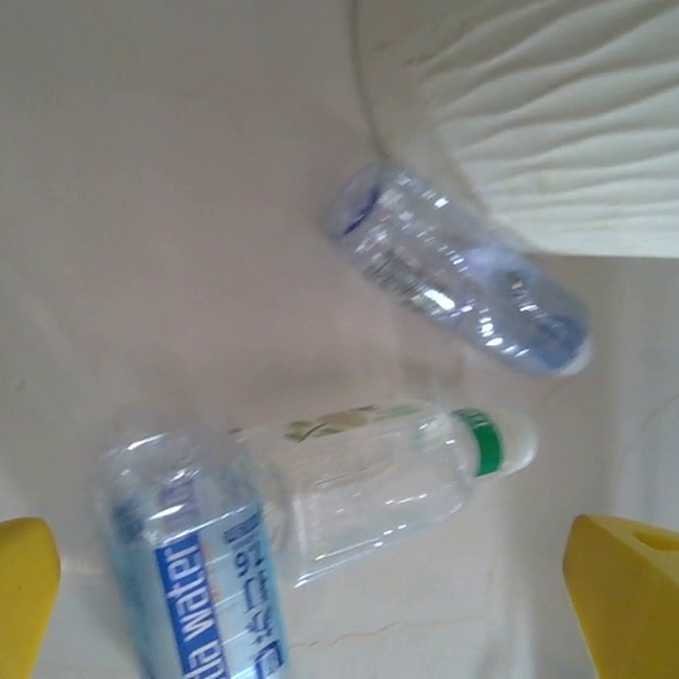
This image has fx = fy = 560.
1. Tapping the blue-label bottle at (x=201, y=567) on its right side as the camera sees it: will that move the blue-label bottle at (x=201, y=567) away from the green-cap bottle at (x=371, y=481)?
yes
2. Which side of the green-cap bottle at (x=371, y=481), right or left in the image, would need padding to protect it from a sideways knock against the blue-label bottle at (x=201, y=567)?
left
